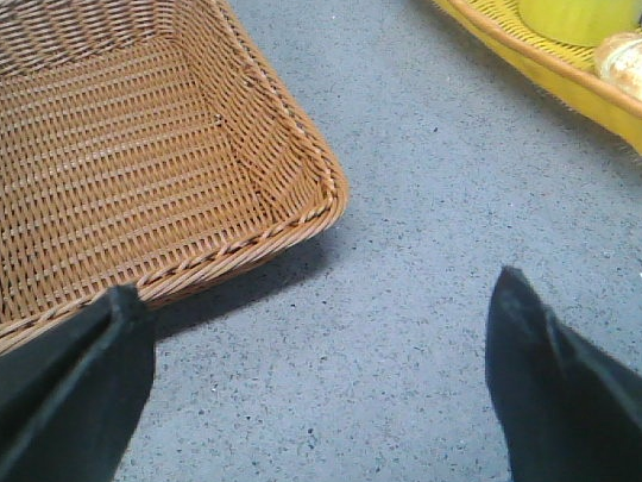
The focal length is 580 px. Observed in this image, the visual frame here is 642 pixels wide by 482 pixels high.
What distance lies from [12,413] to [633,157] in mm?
463

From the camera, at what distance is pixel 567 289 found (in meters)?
0.368

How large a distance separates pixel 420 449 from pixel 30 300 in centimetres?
24.0

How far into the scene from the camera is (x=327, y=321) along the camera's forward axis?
35.8 cm

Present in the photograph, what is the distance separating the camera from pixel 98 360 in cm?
8.7

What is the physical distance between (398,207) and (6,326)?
0.817 ft

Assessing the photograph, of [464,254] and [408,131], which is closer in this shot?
[464,254]

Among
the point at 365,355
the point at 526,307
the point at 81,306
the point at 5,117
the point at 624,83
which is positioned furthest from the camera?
the point at 5,117

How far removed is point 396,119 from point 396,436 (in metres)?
0.257

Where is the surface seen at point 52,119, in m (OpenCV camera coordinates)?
(-0.209, -0.095, 0.457)

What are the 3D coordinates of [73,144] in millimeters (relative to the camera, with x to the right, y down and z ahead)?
(-185, -72, 439)

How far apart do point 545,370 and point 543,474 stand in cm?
1.6

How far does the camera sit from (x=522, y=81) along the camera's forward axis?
1.629ft

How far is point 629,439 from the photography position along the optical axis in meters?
0.072

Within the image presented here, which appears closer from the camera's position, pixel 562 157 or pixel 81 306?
pixel 81 306

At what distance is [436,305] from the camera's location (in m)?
0.363

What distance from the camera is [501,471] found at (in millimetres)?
303

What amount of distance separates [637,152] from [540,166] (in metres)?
0.078

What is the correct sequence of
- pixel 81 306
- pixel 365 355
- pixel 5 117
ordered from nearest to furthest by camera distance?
pixel 81 306 < pixel 365 355 < pixel 5 117

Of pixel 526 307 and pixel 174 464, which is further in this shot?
pixel 174 464

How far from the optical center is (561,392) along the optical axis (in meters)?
0.086

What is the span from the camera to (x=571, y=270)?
376 millimetres

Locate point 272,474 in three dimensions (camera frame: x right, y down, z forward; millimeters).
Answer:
(-24, 117, 305)
